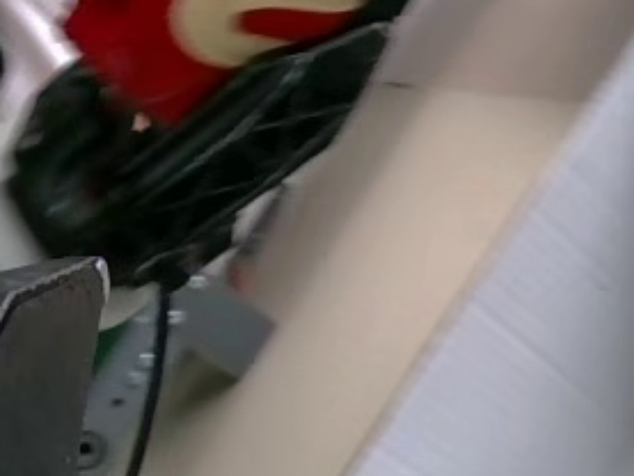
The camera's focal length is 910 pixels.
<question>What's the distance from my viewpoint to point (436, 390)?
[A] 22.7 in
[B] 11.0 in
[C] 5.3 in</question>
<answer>[B]</answer>
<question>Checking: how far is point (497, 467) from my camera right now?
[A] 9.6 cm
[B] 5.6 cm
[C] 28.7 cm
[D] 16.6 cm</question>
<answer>[C]</answer>
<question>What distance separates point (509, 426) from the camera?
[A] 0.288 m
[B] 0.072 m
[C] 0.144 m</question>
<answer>[A]</answer>
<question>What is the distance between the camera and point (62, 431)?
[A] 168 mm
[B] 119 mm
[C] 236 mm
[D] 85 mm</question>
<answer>[D]</answer>
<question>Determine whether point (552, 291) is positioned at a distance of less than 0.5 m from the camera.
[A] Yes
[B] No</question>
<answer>[A]</answer>
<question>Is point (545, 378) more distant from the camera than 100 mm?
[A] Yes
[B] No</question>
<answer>[A]</answer>
